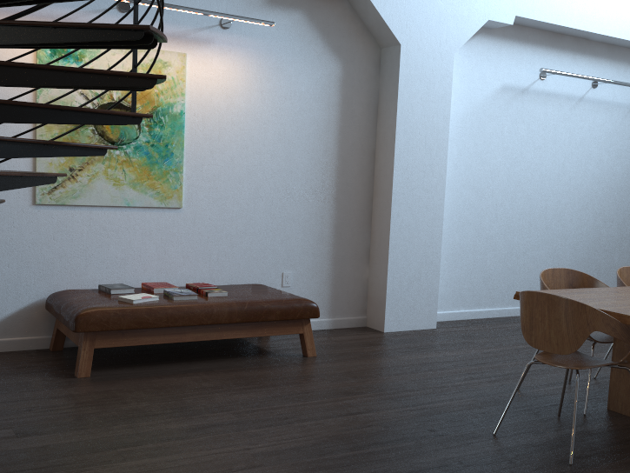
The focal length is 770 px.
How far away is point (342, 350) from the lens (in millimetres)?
6105

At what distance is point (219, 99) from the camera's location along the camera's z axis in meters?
6.27

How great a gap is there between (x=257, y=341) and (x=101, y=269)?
4.46 feet

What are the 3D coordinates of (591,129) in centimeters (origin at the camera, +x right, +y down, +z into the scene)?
(306, -118, 844)

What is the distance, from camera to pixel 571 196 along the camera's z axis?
8.38 m

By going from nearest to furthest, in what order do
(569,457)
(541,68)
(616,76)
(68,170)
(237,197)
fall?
(569,457) → (68,170) → (237,197) → (541,68) → (616,76)

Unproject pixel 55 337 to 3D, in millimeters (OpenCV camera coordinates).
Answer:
(-1883, 737, 5670)

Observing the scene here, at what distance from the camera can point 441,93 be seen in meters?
6.98

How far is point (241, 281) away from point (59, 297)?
1.54 m

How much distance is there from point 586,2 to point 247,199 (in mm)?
4144

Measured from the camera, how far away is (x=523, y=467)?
371 centimetres

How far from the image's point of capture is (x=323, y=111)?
22.1 feet

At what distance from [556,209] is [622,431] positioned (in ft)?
14.1

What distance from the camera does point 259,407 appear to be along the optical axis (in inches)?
178

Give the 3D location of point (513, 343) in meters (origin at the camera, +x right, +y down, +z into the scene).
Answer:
(1.75, 0.94, 6.70)

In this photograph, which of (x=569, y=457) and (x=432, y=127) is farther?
(x=432, y=127)

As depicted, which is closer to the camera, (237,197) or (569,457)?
(569,457)

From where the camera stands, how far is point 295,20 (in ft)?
21.4

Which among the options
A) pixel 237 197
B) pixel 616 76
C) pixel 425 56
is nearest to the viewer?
pixel 237 197

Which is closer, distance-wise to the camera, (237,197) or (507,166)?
(237,197)

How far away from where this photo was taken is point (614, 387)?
472 centimetres

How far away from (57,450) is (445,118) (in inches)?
182

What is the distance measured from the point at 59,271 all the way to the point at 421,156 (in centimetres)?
322
